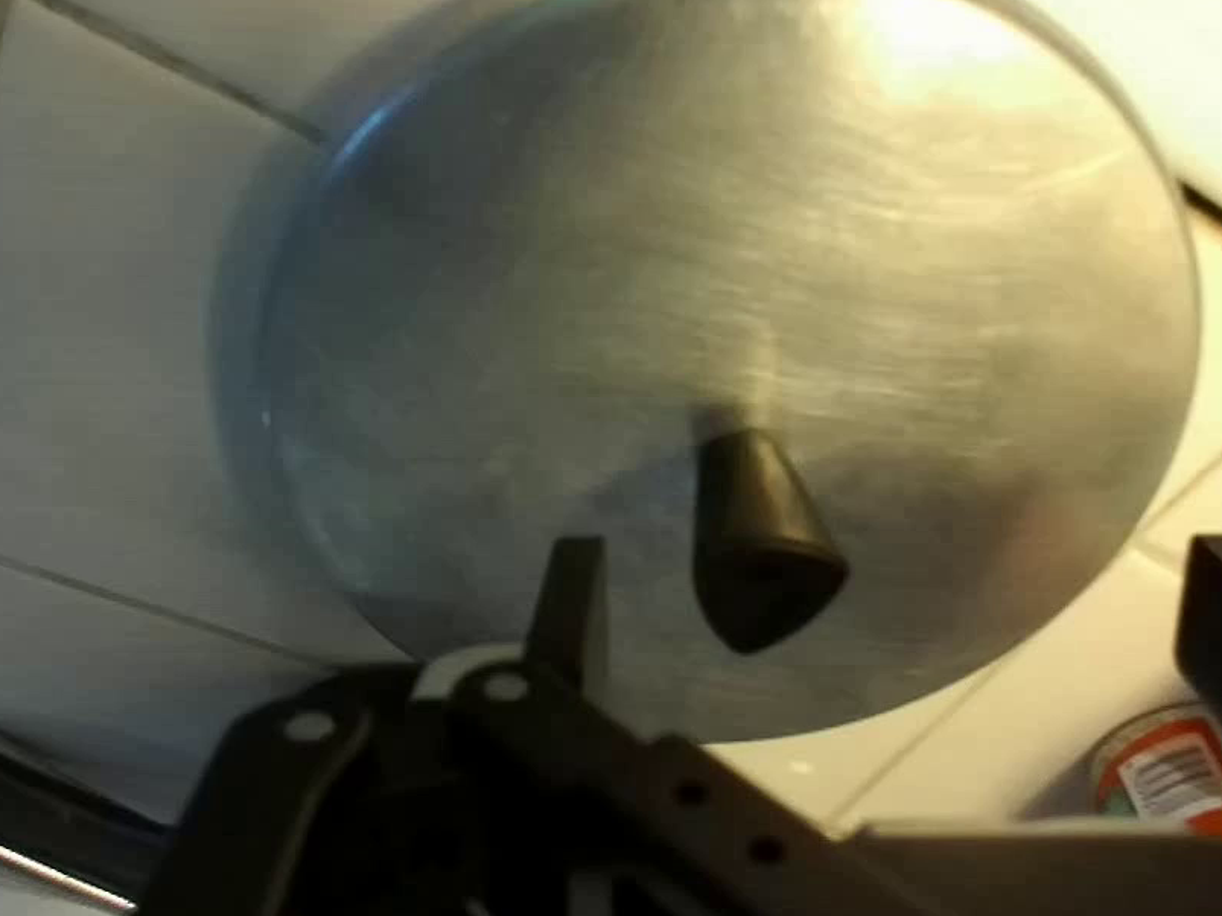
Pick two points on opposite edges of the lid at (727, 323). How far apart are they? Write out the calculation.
Physical size ≈ 14.8 cm
Edge pixels: (301, 187), (1170, 465)
Size in pixels = sqrt((1170 - 301)^2 + (465 - 187)^2) = 912 px
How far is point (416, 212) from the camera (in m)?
0.16
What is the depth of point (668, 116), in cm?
14.9
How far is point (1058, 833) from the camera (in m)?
0.10
